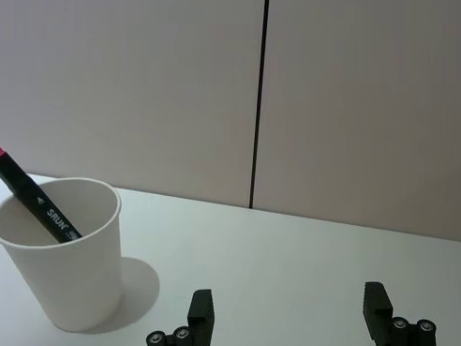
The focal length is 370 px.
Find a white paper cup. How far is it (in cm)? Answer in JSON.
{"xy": [72, 277], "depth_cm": 27.6}
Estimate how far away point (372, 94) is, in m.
0.382
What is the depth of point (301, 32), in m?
0.356
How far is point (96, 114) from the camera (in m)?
0.440
